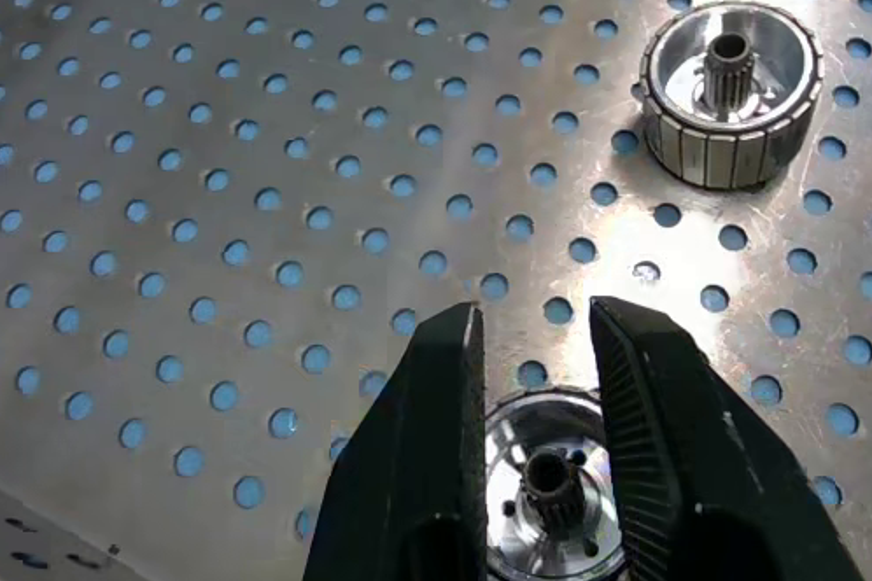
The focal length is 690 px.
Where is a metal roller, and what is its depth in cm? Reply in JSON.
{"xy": [734, 70], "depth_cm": 15.0}
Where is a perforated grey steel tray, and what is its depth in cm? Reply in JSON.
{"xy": [274, 79], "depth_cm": 19.6}
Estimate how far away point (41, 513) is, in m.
0.152
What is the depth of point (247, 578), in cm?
14.1
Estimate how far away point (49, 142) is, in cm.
19.7
